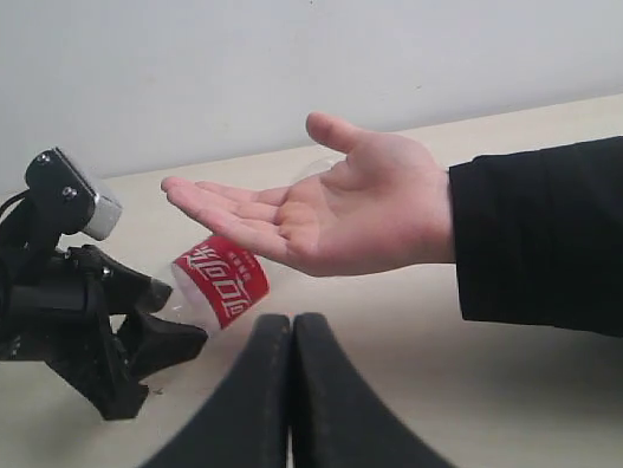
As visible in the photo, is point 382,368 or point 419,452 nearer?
point 419,452

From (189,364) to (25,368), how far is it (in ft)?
0.554

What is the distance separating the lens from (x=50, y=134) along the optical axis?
0.790 meters

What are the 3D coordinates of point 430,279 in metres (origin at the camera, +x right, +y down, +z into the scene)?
(0.090, 0.034, 0.449)

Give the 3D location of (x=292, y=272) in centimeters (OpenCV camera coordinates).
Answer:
(-1.6, 3.3, 50.5)

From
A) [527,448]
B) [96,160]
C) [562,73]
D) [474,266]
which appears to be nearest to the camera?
[474,266]

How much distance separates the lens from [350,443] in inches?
2.92

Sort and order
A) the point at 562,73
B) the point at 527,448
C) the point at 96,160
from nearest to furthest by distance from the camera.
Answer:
the point at 527,448
the point at 562,73
the point at 96,160

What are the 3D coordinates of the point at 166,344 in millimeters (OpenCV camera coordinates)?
(-95, 72, 382)

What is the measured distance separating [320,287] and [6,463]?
0.264 meters

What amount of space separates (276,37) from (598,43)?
326 mm

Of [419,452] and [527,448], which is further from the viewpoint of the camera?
[527,448]

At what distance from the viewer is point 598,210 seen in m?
0.255

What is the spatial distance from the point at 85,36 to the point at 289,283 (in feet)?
1.373

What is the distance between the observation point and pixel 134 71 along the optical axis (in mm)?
698

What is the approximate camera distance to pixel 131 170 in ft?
2.629

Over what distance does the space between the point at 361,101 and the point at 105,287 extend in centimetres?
40.2

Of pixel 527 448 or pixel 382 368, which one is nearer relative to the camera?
pixel 527 448

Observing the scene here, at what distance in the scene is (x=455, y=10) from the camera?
0.580m

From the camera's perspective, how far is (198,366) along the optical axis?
0.445 meters

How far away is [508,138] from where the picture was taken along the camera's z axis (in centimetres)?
57.9

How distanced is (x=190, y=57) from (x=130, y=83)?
95 millimetres

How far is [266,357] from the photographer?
9.7 centimetres
